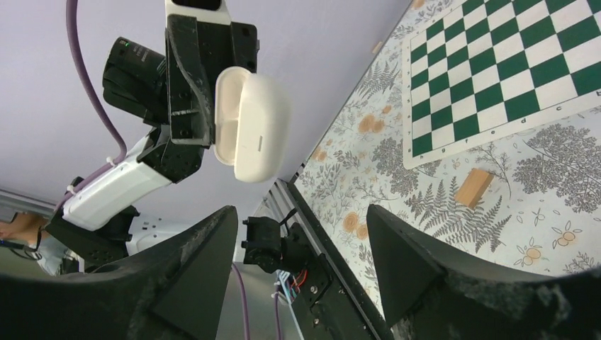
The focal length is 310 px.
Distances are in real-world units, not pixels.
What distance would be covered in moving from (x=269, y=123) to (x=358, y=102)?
0.588 m

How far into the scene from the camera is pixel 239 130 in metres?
0.171

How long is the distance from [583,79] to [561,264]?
219 mm

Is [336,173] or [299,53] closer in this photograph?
[336,173]

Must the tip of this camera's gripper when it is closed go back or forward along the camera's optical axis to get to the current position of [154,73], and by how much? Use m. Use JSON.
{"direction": "forward", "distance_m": 0.165}

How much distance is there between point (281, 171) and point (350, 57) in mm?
364

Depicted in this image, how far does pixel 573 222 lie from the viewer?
0.312 meters

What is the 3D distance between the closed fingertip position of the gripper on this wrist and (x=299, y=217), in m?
0.567

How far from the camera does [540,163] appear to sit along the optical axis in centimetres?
35.9

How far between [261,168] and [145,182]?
0.284 meters

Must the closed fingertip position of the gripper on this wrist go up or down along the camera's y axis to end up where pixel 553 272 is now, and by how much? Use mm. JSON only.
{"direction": "down", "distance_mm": 83}

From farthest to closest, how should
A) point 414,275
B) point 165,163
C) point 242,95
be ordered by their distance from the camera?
point 165,163, point 242,95, point 414,275

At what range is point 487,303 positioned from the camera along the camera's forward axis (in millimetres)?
53

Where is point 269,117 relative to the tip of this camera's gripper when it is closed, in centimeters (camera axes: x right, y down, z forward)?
(-1.7, -4.8, 1.5)

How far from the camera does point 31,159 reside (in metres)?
0.673

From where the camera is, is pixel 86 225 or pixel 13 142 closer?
pixel 86 225

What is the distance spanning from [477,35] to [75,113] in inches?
31.78

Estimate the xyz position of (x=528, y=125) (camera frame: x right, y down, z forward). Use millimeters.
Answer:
(287, -62, 387)

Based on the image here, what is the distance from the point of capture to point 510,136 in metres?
0.399

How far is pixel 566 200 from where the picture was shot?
0.324m

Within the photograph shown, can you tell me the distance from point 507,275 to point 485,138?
1.401 feet

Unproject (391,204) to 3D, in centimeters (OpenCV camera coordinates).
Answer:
(14.8, 5.2, 51.6)

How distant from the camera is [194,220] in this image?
0.870m

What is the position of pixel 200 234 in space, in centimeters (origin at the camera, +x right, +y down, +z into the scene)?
(-3.4, 2.1, 10.3)

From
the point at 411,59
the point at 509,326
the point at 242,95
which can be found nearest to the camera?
the point at 509,326

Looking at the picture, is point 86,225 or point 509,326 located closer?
point 509,326

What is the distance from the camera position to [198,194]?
840mm
